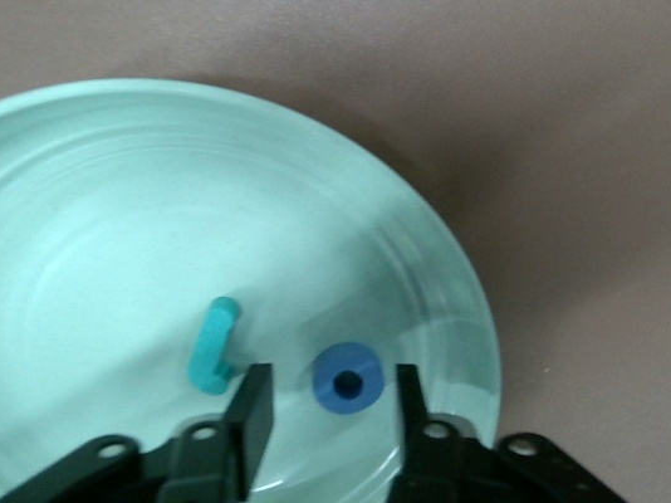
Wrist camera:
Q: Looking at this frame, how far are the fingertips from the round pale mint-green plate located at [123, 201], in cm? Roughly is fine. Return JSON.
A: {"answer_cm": 9}
